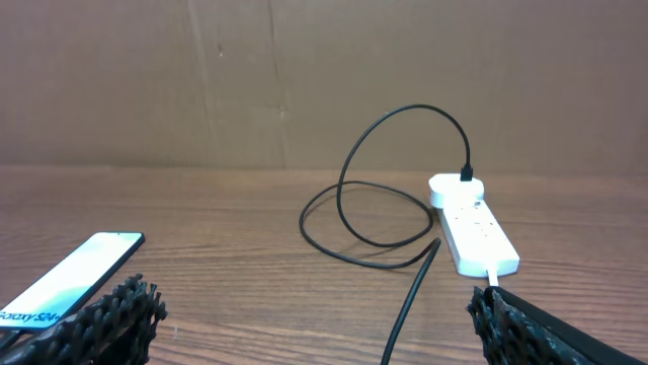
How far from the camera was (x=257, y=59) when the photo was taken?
0.582 m

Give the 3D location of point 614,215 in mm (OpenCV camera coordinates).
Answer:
(405, 48, 450)

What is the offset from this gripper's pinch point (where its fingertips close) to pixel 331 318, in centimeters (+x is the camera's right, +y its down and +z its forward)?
(1.0, 9.9, 22.3)

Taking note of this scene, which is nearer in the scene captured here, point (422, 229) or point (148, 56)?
point (422, 229)

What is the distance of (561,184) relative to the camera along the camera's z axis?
543 millimetres

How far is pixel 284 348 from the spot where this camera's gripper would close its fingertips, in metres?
0.230

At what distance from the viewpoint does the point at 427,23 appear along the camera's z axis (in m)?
0.517

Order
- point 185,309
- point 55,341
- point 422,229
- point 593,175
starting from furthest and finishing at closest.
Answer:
point 593,175, point 422,229, point 185,309, point 55,341

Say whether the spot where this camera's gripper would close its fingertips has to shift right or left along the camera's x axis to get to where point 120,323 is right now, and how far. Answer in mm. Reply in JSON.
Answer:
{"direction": "left", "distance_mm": 46}

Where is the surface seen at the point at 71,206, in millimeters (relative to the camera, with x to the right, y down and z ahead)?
(-431, 44, 562)

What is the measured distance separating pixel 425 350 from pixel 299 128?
44.4 cm

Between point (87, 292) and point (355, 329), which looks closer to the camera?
point (355, 329)

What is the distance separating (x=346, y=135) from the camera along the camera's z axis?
0.619 metres

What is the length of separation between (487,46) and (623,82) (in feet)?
0.720

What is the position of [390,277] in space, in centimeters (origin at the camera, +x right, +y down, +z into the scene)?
(7.7, 10.7, 36.4)

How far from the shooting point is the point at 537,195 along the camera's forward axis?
51.2cm

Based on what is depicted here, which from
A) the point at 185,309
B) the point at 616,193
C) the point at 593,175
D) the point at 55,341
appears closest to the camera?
the point at 55,341

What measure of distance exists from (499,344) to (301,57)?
1.816 feet

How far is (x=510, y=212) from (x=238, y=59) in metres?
0.511

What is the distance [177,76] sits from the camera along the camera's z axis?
0.619 m

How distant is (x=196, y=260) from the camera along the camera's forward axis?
0.409 metres

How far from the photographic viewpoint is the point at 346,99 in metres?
0.590

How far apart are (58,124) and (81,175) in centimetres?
13.4

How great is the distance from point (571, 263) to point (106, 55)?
81.2 cm

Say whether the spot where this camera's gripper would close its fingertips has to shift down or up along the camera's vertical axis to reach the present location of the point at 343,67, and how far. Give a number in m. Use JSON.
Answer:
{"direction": "up", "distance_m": 0.230}

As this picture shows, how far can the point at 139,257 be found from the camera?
0.420m

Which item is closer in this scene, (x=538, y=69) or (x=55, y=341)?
(x=55, y=341)
